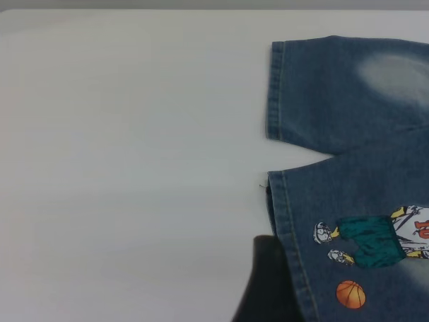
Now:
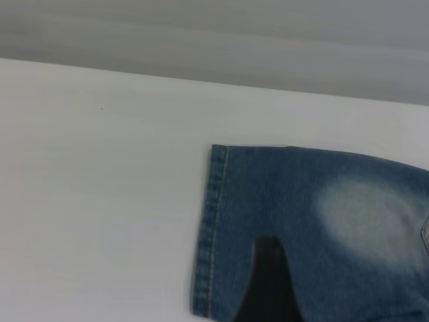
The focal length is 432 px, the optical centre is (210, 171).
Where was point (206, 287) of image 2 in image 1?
[277, 121]
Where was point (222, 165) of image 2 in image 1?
[281, 53]
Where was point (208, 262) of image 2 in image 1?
[276, 109]
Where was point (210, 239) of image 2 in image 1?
[276, 97]
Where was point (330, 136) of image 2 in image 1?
[365, 32]
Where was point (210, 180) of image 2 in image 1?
[273, 63]
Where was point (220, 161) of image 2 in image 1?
[279, 51]
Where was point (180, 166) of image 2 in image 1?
[249, 57]
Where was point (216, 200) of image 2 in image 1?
[279, 75]
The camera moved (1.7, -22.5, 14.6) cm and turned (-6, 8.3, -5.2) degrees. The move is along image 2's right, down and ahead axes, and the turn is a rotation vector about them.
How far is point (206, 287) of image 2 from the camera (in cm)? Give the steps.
In image 1: (277, 121)
Lens distortion: small
Without the rotation = (277, 121) rotated by (6, -8.3, 5.2) degrees = (221, 79)
Shift in y = 79 - 287 = -208 px
Pixels from centre = 79 - 171 = -92 px
Depth = (focal length * move down - pixels from centre * move ahead) / shift = (432 * (-22.5) - (-92) * 14.6) / (-208) = (-9720 - (-1343.2)) / (-208) = -8376.8 / (-208) = 40.3 cm
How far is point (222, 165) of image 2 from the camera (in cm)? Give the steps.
In image 1: (281, 53)
Lens distortion: small
Without the rotation = (281, 53) rotated by (6, -8.3, 5.2) degrees = (232, 9)
Shift in y = 9 - 165 = -156 px
Pixels from centre = 9 - 171 = -162 px
Depth = (focal length * move down - pixels from centre * move ahead) / shift = (432 * (-22.5) - (-162) * 14.6) / (-156) = (-9720 - (-2365.2)) / (-156) = -7354.8 / (-156) = 47.1 cm
